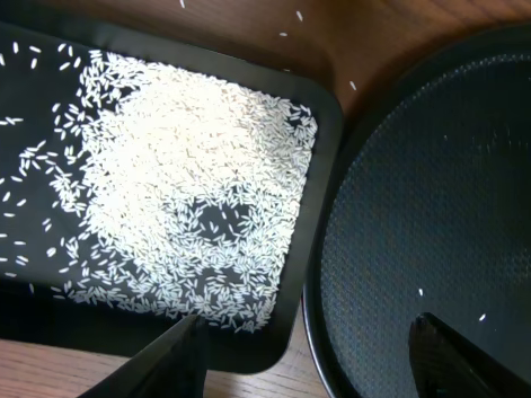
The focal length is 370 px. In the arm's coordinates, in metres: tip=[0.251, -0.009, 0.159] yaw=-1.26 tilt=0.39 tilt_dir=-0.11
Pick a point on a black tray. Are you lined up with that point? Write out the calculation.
Black tray: pixel (0, 311)
Spot straight below the gripper: (269, 227)
Error right in the picture ≈ -0.168 m
Error up in the picture ≈ -0.050 m
Picture right, in the arm's axes = (cos(yaw), sin(yaw)) = (cos(-1.26), sin(-1.26)) = (0.306, -0.952)
Picture up, in the arm's axes = (-sin(yaw), cos(yaw)) = (0.952, 0.306)
Move = error right · picture right + error up · picture up = -0.168 · (0.306, -0.952) + (-0.050) · (0.952, 0.306) = (-0.099, 0.145) m
New position = tip + move = (0.251, -0.009) + (-0.099, 0.145) = (0.152, 0.136) m
Distance to move = √((-0.099)² + 0.145²) = 0.176 m
Lined up (within 0.02 m)? 0.176 ≥ 0.02, so no
